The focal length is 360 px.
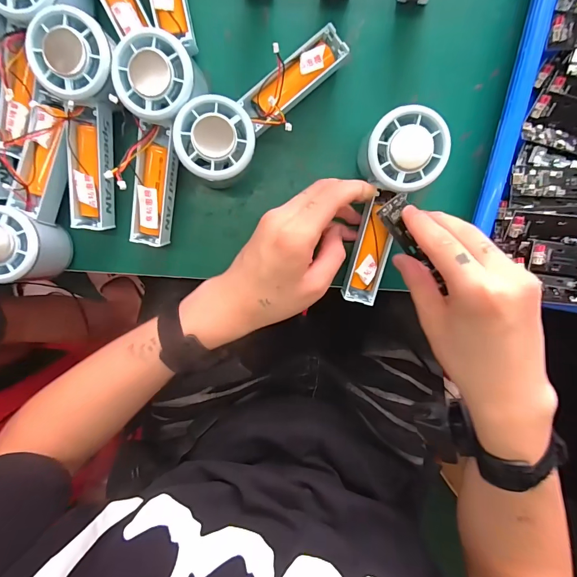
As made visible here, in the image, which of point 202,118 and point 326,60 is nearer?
point 202,118

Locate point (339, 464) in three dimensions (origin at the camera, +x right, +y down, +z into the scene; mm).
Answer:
(50, 176, 358)

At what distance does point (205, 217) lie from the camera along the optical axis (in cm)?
31.9

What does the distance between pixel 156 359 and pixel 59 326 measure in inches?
21.69

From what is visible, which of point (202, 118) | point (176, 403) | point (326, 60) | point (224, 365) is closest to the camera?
point (202, 118)

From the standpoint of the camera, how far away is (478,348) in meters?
0.229

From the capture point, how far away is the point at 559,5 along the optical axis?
264 millimetres

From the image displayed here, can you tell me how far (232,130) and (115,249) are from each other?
155 millimetres

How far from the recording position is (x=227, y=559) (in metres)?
0.284

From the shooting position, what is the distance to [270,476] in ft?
1.077

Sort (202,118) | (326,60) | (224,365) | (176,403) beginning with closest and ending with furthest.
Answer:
1. (202,118)
2. (326,60)
3. (224,365)
4. (176,403)

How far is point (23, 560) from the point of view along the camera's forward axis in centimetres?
21.8

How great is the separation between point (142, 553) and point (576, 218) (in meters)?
0.425

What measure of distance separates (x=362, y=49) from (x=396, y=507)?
430 mm

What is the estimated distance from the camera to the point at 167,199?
0.955 feet

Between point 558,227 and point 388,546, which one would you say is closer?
point 558,227

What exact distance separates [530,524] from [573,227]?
9.18 inches

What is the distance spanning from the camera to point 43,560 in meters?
0.223

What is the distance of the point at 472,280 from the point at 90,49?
29.6cm

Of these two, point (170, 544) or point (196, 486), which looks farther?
point (196, 486)

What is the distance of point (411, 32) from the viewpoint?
30.1 cm

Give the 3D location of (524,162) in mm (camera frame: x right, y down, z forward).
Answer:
(185, -99, 284)

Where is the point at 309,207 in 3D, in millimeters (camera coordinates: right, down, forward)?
(14, -56, 247)
